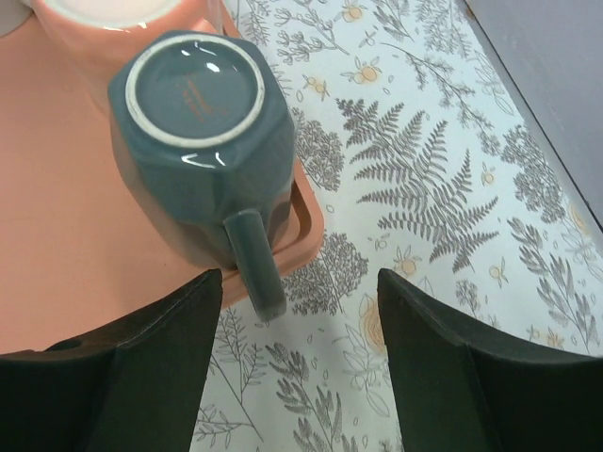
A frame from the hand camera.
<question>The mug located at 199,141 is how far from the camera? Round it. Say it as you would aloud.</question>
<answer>Twelve centimetres.</answer>
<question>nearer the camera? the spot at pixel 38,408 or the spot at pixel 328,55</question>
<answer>The spot at pixel 38,408.</answer>
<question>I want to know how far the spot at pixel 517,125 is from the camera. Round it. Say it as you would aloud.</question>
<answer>Thirty centimetres.</answer>
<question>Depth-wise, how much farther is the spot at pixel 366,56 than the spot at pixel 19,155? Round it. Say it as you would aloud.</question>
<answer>Seven centimetres.</answer>
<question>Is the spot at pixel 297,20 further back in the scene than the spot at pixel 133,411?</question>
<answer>Yes.</answer>
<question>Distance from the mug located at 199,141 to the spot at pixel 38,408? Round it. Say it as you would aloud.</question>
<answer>Nine centimetres.</answer>
